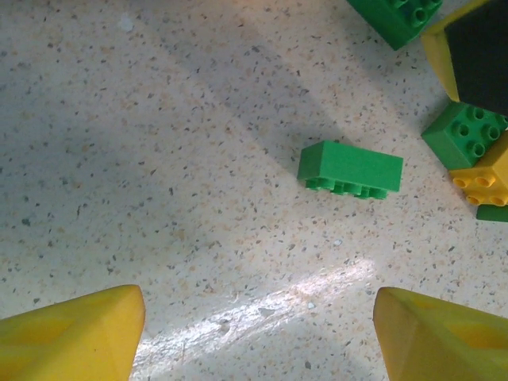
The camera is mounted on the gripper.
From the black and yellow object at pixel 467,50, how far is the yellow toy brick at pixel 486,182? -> Around 100 mm, point to point.
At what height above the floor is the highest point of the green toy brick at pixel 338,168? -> It reaches 32 mm.
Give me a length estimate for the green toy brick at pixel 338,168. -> Estimated 55 mm.
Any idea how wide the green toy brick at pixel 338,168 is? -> Close to 25 mm.
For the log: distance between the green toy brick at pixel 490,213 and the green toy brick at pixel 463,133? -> I get 61 mm.
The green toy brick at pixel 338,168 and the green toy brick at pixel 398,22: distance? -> It's about 103 mm.
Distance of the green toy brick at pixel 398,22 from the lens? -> Approximately 184 mm.
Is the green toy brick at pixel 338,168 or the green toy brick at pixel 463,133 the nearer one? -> The green toy brick at pixel 338,168 is the nearer one.
